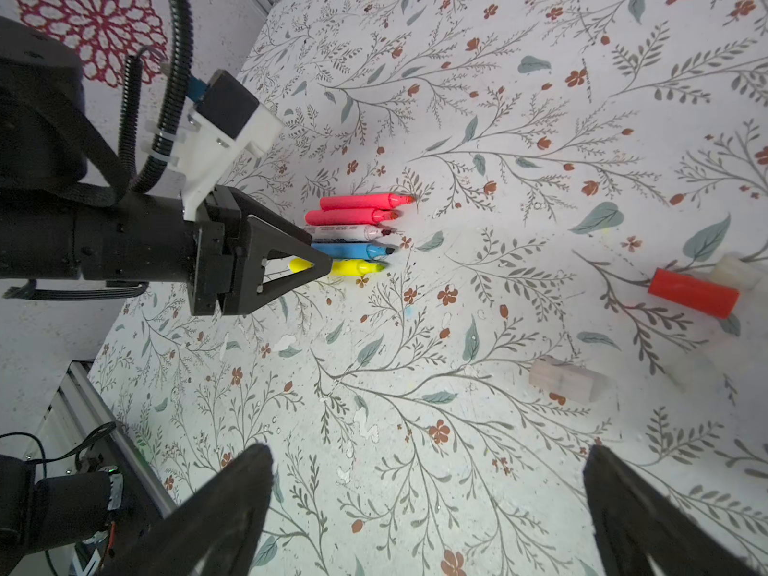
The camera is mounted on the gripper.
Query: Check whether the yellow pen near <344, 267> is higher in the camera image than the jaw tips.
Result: Yes.
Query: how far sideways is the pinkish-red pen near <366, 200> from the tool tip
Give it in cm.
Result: To line the gripper up with the pinkish-red pen near <366, 200>, it needs to move 5.8 centimeters to the left.
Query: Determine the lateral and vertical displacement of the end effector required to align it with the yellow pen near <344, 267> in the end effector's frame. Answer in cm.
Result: To center the yellow pen near <344, 267> on the tool axis, the gripper moves 7.8 centimeters to the left and 4.0 centimeters down.
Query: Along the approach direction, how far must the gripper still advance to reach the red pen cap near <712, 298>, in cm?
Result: Only counting the approach direction, the red pen cap near <712, 298> is forward of the fingertip plane by 8.7 centimeters.
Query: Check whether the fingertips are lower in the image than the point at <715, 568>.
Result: No.
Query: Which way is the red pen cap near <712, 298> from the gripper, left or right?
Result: For alignment with the red pen cap near <712, 298>, the direction of travel is right.
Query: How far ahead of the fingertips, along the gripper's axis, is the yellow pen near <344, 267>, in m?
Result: Along the gripper's pointing direction, the yellow pen near <344, 267> lies ahead of the fingertips by 0.219 meters.
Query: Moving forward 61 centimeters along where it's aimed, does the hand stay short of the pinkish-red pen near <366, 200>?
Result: No.
